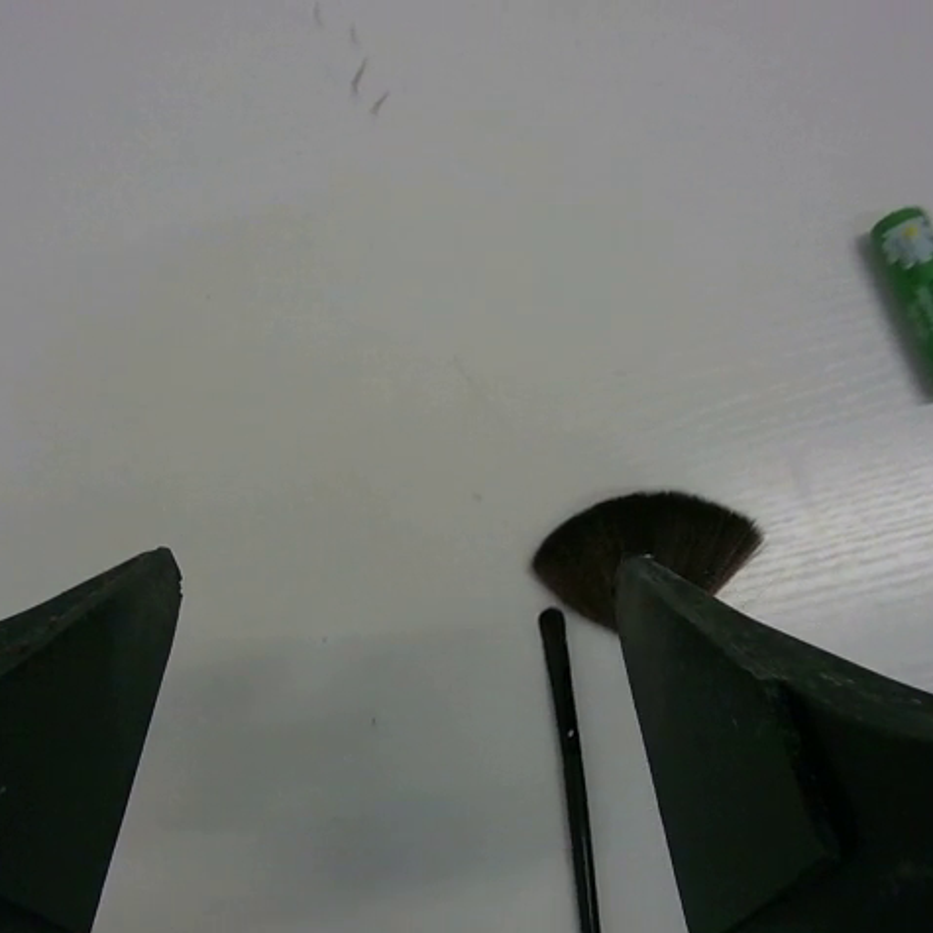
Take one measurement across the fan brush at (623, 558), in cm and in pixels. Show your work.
Physical size ≈ 7.5 cm
Edge pixels: (547, 585), (746, 516)
Apparent size = √((746 − 547)² + (585 − 516)²) = 211 px
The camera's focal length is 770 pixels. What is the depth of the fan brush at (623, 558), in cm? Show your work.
Distance = focal length × physical size ÷ apparent size = 770 × 7.5 ÷ 211 = 27.4 cm
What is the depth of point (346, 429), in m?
0.31
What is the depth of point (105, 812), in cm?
11.7
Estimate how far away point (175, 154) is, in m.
0.35
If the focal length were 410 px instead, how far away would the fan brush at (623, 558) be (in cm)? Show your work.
Distance = focal length × physical size ÷ apparent size = 410 × 7.5 ÷ 211 = 14.6 cm
